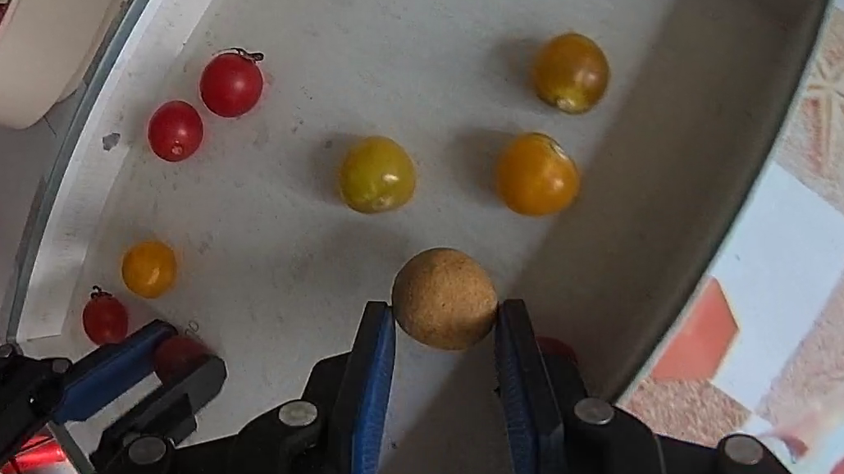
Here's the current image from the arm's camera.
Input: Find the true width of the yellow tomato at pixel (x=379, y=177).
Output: roughly 2.1 centimetres
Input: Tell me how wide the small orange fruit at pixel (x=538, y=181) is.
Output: roughly 2.0 centimetres
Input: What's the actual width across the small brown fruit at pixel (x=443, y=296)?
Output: roughly 2.5 centimetres
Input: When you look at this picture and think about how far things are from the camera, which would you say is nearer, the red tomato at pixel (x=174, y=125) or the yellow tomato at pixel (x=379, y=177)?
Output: the yellow tomato
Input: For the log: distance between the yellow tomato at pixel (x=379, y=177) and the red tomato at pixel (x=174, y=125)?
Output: roughly 8.6 centimetres
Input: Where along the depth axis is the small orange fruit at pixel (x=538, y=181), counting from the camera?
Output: roughly 12.3 centimetres
